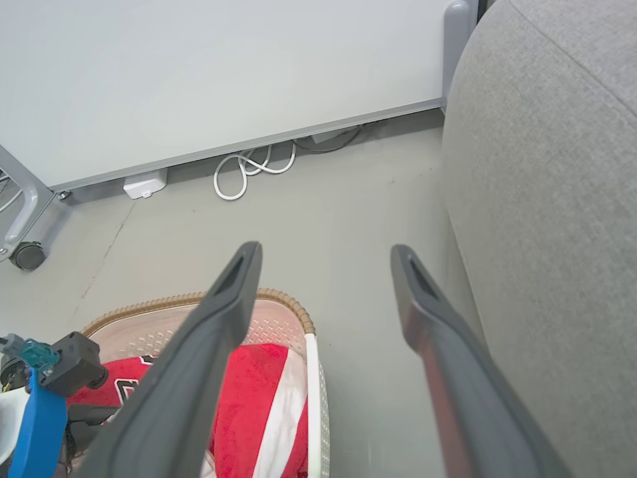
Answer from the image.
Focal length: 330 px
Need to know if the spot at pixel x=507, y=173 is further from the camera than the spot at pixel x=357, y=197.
No.
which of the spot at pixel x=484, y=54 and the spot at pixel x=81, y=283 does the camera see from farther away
spot at pixel x=81, y=283
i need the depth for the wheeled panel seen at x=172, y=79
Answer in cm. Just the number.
59.1
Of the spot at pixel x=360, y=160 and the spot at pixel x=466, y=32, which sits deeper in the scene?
spot at pixel x=360, y=160
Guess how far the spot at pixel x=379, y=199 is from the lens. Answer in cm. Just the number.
61.0
